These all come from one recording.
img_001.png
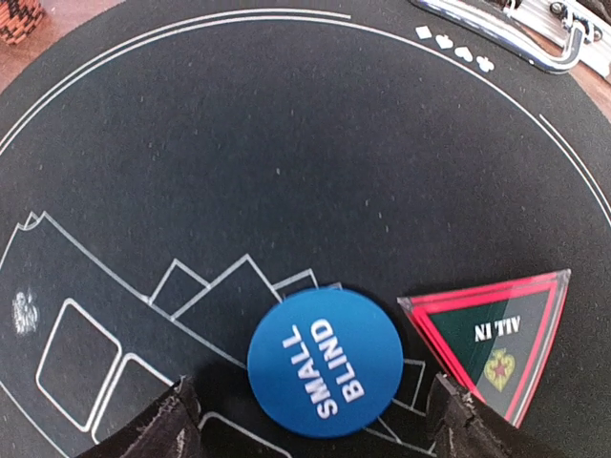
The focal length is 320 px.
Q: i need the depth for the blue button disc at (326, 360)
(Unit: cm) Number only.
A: 9.4
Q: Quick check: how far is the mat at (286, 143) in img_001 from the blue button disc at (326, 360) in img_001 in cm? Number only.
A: 7.5
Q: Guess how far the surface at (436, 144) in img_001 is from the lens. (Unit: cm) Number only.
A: 11.4
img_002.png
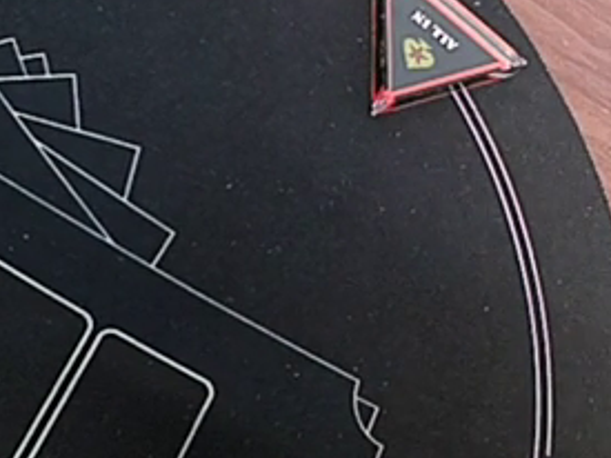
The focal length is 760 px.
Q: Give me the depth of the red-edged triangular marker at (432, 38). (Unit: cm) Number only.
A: 25.5
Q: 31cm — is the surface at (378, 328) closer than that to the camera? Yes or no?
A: yes
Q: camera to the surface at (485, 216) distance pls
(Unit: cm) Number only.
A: 24.6
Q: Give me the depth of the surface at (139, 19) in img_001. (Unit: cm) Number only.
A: 13.4
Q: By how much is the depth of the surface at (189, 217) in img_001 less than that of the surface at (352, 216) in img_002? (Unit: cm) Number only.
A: 11.7
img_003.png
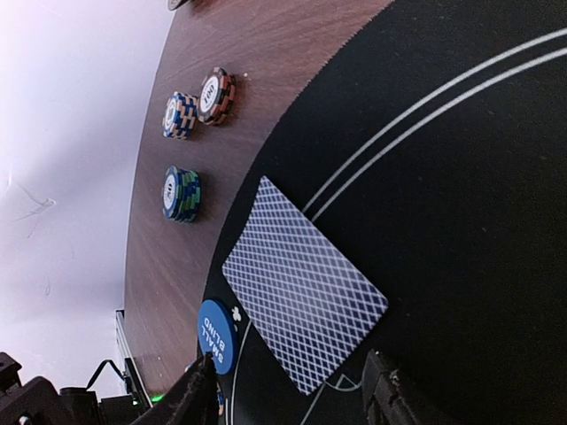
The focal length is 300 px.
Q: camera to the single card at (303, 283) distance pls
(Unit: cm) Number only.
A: 12.2
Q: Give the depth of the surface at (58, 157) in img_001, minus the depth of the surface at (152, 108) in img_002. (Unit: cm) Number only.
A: -9.6
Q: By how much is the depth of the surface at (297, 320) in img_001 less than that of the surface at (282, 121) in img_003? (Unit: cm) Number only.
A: 4.4
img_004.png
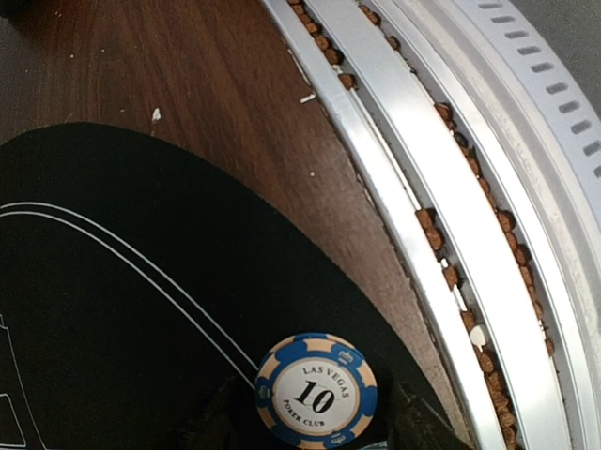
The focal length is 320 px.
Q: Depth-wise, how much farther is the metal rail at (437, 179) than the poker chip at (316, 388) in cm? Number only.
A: 2.3
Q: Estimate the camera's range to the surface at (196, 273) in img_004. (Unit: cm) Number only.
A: 10.9
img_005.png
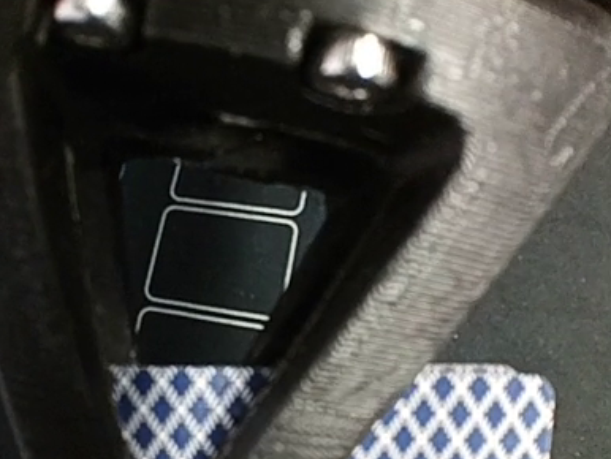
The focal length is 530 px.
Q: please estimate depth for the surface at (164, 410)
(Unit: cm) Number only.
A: 5.9
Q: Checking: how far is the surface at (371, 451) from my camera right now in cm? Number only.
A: 6.5
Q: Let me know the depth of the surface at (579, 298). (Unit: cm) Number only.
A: 16.2
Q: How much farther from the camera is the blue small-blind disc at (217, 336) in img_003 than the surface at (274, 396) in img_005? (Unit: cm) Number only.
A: 11.7
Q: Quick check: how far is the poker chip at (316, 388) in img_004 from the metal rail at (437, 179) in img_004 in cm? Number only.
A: 8.3
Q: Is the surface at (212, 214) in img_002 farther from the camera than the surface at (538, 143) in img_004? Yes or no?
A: yes
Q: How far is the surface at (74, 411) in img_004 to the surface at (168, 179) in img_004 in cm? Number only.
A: 11.8
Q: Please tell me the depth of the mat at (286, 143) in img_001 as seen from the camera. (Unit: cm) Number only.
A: 11.4
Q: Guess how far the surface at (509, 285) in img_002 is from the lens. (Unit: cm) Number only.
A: 24.0
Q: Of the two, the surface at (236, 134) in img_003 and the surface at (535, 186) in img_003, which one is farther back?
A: surface at (236, 134) in img_003
